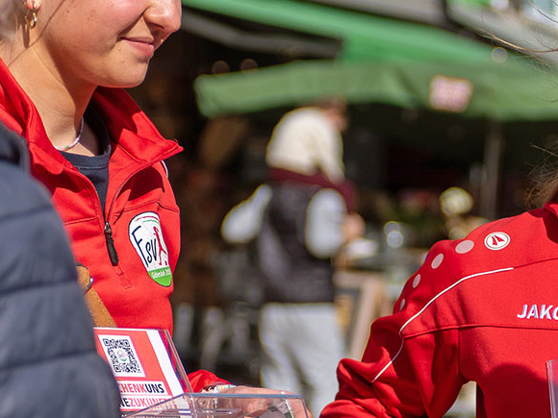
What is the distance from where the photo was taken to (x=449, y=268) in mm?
2354

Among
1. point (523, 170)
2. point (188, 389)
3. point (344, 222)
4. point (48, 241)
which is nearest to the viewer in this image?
point (48, 241)

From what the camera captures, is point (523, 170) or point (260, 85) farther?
point (523, 170)

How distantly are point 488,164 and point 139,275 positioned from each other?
923 centimetres

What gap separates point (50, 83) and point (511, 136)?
1023 cm

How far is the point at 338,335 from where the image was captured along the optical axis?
28.0 feet

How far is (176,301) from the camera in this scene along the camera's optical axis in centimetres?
1117

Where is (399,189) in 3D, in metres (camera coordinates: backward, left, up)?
(-17.06, -1.47, 0.24)

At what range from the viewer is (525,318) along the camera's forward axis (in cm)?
224

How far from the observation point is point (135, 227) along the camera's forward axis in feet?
7.67

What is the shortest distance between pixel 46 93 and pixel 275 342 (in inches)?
248

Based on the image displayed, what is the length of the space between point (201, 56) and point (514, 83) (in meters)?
3.97

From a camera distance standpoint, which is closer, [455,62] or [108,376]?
[108,376]

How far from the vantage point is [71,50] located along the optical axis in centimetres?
225

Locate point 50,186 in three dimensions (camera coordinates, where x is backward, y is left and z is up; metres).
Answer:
(-2.17, 0.34, 0.03)

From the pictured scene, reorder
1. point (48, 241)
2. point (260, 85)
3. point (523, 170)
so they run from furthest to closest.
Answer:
point (523, 170) → point (260, 85) → point (48, 241)

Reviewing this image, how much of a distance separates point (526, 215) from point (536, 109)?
7.95m

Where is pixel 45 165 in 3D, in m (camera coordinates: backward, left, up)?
(-2.13, 0.34, 0.06)

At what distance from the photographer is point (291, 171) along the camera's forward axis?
8.42 metres

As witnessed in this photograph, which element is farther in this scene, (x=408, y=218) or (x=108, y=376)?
(x=408, y=218)

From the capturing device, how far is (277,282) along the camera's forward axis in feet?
27.5

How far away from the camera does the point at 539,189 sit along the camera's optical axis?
8.52ft

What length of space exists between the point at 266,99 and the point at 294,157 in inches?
100
